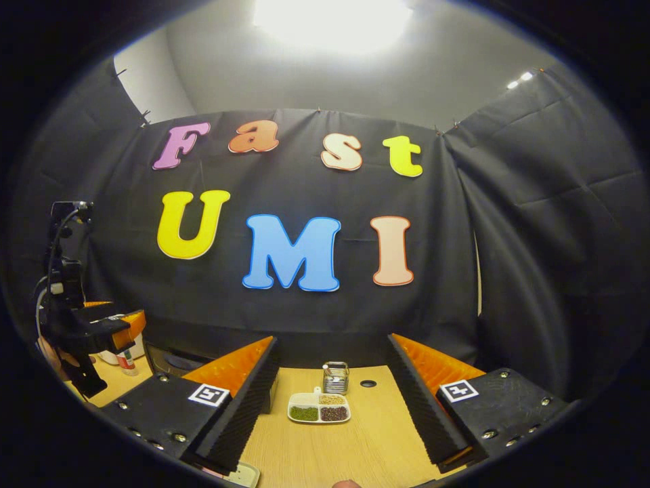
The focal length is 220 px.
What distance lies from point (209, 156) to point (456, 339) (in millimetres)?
1413

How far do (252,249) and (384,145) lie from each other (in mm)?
835

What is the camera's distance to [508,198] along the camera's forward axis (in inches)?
26.39

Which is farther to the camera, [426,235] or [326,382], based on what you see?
[426,235]

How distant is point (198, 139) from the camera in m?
0.84

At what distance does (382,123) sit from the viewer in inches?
40.58

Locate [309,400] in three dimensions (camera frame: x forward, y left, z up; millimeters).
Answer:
(413, 43, -450)

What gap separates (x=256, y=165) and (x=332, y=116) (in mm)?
549

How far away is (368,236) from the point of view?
31.20 inches

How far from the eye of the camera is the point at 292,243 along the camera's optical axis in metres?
0.75

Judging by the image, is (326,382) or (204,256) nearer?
(326,382)

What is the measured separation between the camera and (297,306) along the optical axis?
704 mm

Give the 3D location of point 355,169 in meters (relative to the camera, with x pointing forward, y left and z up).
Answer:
(0.875, -0.128, 0.364)

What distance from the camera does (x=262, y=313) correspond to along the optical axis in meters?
0.69

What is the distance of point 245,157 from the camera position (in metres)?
0.83

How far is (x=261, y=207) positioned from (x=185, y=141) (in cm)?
65.7

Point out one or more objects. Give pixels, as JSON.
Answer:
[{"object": "table", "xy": [327, 447]}]

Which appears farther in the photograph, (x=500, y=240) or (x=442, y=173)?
(x=442, y=173)
